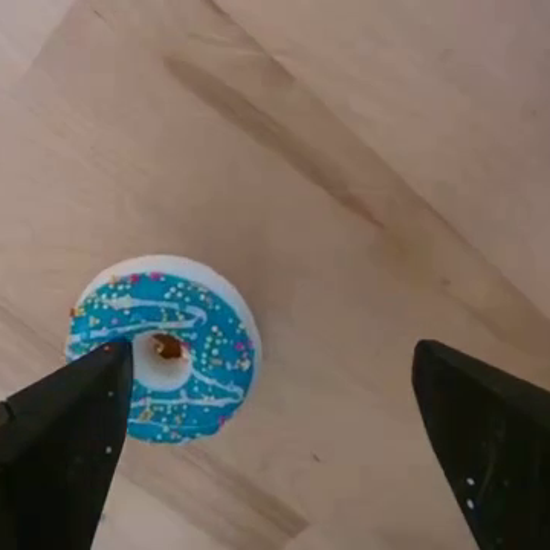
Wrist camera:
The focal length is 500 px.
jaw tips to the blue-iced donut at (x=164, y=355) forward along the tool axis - 1.1 cm.
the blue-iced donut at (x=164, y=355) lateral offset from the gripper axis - 2.8 cm left.
